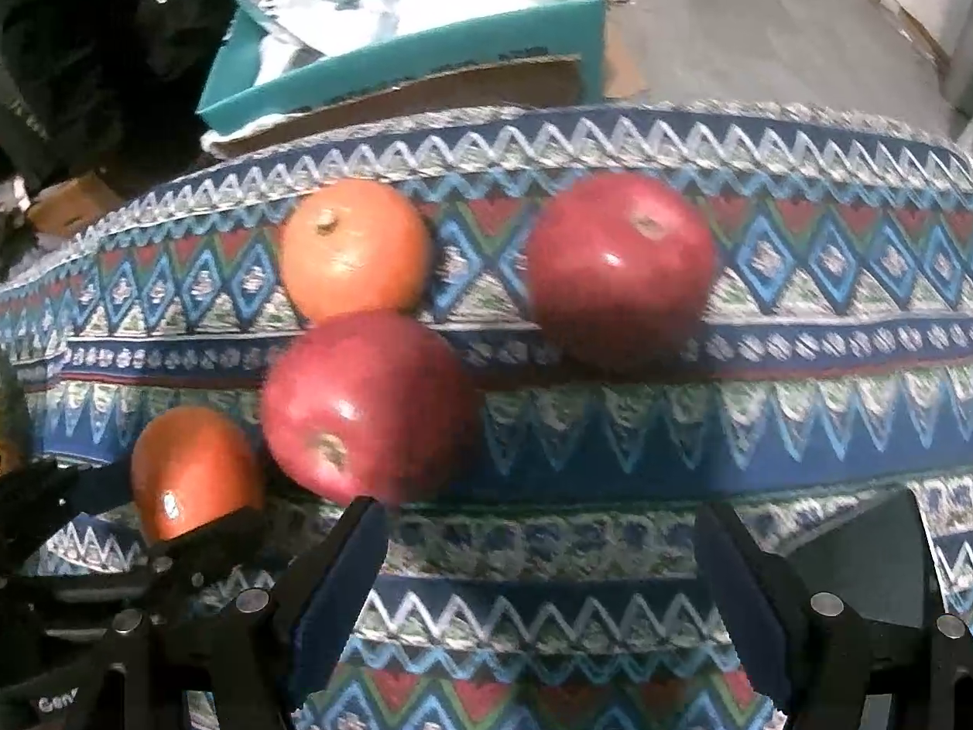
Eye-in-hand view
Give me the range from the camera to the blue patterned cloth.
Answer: 0.155 metres
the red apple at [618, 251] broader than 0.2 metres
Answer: no
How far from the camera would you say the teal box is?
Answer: 0.292 metres
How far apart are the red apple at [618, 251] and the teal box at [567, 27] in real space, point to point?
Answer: 0.278 metres
